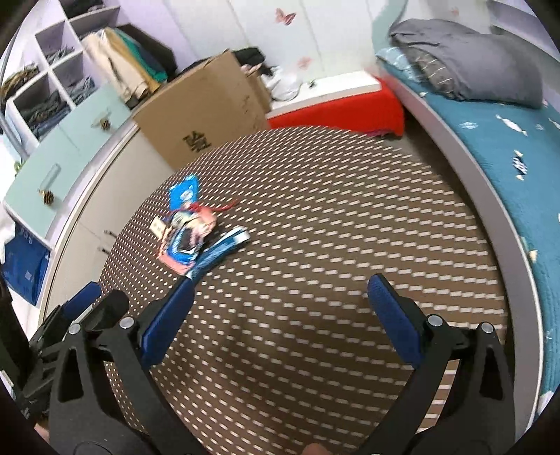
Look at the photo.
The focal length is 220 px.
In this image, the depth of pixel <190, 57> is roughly 40.6 inches.
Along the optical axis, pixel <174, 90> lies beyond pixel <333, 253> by 18.1 inches.
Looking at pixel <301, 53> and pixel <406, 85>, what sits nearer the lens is pixel <406, 85>.
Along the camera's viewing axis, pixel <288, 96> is 44.1 inches out.
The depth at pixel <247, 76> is 37.4 inches.
